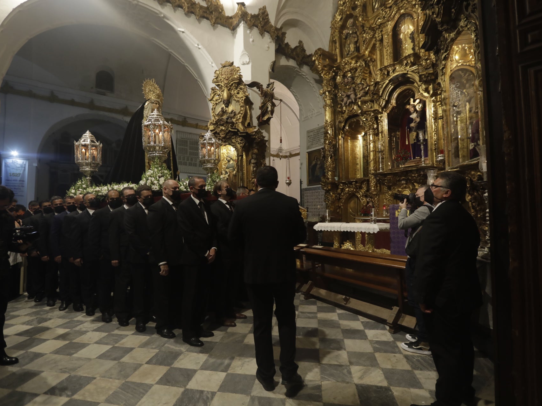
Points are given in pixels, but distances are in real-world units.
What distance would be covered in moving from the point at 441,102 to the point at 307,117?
5689 millimetres

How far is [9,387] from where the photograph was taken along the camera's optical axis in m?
2.48

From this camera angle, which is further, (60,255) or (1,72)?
(1,72)

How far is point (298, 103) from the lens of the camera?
12.7 metres

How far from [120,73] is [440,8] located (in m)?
13.3

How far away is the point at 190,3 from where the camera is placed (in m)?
8.24

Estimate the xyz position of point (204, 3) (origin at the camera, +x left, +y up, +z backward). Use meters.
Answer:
(1.89, 5.69, -8.63)

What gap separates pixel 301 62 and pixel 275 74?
3.33 feet

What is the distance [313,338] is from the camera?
3.53 m

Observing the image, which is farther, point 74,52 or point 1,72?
point 74,52

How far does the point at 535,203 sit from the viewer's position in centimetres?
158

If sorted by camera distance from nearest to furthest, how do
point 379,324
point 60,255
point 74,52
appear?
1. point 379,324
2. point 60,255
3. point 74,52

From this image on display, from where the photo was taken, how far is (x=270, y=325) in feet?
8.26

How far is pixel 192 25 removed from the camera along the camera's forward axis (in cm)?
840

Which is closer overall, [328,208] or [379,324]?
[379,324]

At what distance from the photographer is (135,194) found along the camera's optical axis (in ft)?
13.9

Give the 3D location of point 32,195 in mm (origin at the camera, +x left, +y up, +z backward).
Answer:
(9111, 276, -11426)

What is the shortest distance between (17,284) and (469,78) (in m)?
8.71

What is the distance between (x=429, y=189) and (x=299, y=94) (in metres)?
10.3

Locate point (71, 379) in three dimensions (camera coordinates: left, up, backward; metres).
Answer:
(1.72, -1.53, -2.59)

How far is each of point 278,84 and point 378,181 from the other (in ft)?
27.0

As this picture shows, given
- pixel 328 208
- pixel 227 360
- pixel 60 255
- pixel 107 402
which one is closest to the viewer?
pixel 107 402

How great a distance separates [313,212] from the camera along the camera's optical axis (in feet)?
39.4
